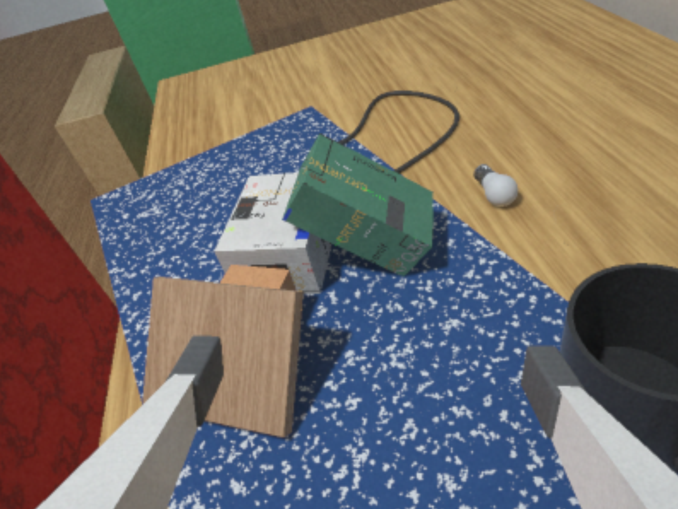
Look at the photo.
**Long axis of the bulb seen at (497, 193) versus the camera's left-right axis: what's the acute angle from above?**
72°

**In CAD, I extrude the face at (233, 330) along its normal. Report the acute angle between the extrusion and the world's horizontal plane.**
46°

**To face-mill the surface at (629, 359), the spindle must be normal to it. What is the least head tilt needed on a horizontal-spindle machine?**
90°

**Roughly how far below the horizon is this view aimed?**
42°

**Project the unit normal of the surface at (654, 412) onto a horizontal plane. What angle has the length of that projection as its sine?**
90°

